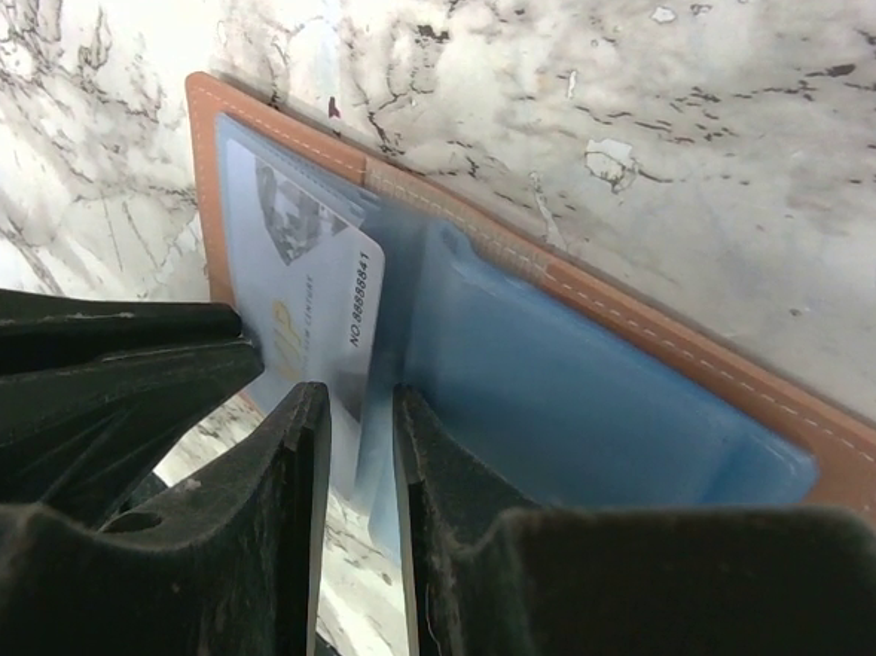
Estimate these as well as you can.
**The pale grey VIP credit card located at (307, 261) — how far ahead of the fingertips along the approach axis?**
Around 2.3 centimetres

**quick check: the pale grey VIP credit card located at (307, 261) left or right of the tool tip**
Left

